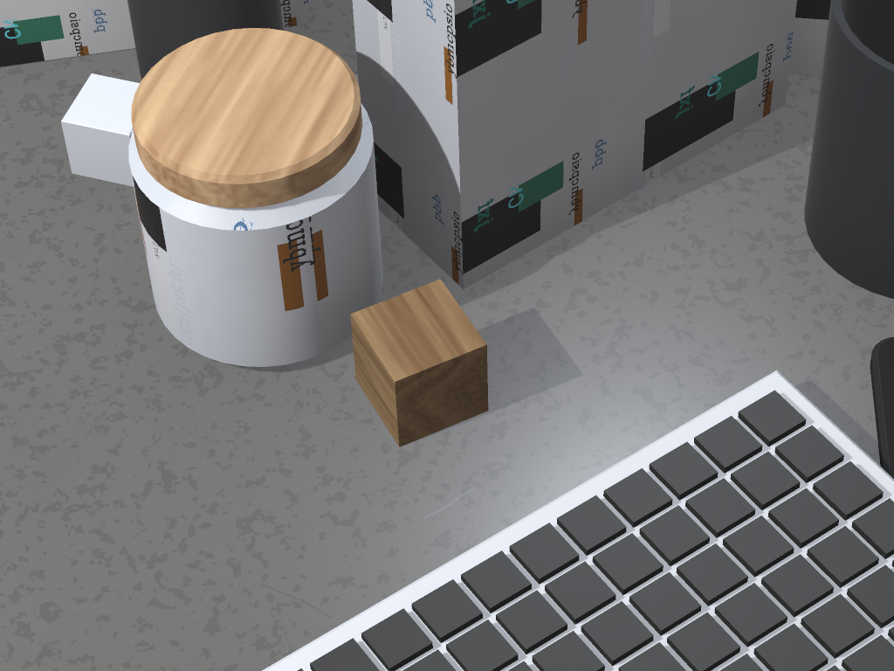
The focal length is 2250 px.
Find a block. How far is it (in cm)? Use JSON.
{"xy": [100, 129], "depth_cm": 84.3}
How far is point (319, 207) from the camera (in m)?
0.74
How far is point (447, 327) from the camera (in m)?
0.76
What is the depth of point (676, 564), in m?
0.72
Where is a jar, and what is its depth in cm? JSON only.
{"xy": [257, 196], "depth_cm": 73.3}
